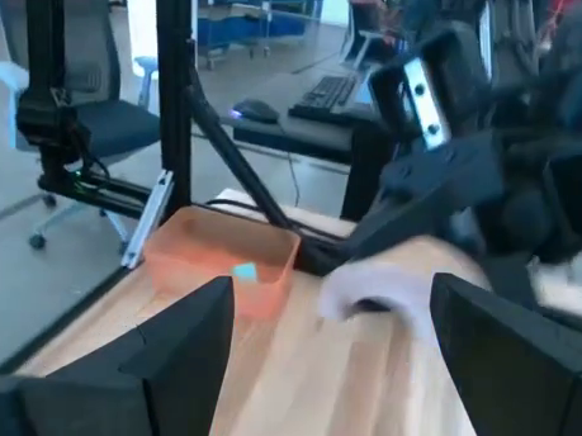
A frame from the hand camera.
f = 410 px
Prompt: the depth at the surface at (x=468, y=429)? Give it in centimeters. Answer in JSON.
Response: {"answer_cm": 43.2}

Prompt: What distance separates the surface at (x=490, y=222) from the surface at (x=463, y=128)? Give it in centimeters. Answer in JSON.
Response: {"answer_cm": 4.7}

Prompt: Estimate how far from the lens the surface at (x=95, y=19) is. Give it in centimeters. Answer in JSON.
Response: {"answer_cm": 190.7}

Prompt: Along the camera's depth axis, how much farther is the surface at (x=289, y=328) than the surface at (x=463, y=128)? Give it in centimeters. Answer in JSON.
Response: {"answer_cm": 32.6}

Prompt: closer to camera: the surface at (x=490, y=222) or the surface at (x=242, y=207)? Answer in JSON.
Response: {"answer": "surface at (x=490, y=222)"}

